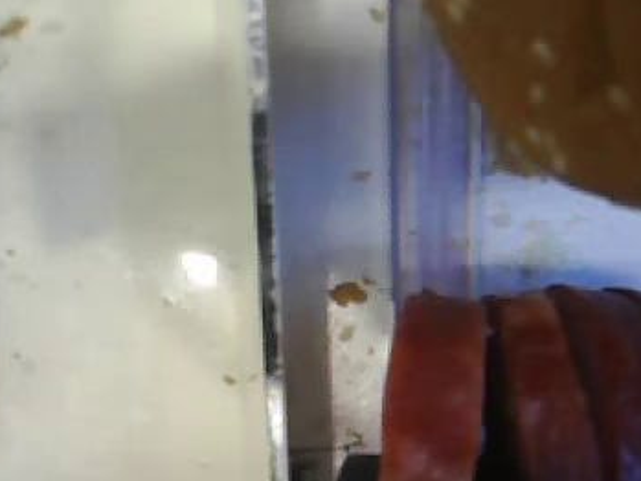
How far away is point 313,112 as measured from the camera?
0.155m

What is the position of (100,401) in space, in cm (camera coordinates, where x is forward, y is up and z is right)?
(17.0, -3.0, -4.0)

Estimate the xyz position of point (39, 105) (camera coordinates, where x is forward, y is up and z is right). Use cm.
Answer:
(15.5, 2.2, -4.5)

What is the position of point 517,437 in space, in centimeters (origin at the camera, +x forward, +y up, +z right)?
(10.8, -2.4, 2.4)

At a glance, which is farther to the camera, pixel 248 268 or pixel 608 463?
pixel 248 268

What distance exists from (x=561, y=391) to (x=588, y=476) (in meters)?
0.011

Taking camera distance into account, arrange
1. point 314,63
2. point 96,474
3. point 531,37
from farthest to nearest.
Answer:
1. point 96,474
2. point 314,63
3. point 531,37

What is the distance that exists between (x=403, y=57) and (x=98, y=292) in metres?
0.067

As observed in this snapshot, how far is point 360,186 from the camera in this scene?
158 mm

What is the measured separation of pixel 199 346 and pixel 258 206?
4.3 centimetres

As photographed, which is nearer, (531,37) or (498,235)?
(531,37)

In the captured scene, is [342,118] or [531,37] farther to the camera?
[342,118]

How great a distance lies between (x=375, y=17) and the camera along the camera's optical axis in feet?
0.491

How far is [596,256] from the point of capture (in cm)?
15.8

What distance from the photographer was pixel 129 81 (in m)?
0.153

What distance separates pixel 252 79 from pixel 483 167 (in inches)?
1.86

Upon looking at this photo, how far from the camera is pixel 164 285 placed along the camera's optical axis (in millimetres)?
163

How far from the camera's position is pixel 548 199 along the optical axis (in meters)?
0.156

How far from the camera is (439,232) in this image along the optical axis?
6.26 inches

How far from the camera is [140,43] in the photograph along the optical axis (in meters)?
0.151

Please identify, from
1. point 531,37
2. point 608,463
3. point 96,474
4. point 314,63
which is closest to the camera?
point 531,37

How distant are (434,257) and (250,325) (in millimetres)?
35

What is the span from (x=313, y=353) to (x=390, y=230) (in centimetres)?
2.8
